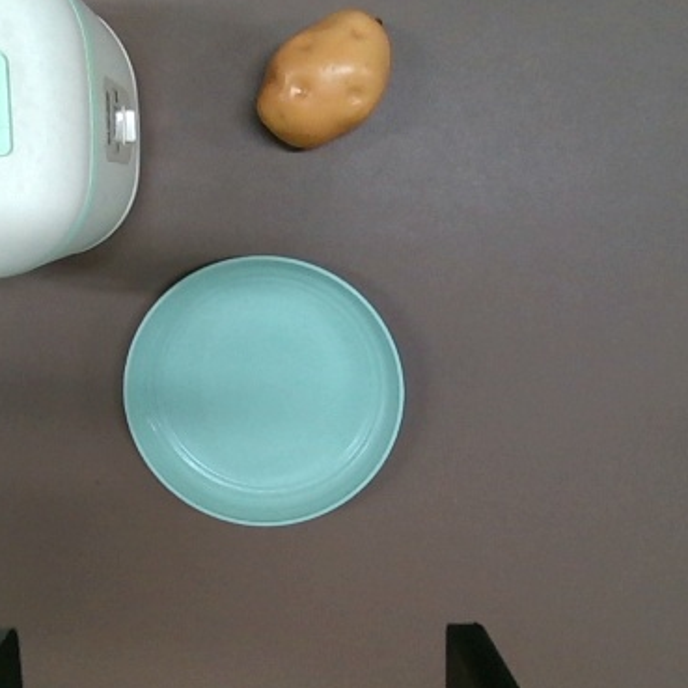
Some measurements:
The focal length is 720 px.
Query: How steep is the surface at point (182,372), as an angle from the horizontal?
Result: about 8 deg
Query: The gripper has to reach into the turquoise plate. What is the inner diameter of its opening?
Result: about 183 millimeters
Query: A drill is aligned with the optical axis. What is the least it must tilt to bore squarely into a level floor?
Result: about 12 deg
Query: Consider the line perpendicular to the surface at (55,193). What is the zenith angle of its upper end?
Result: about 51 deg
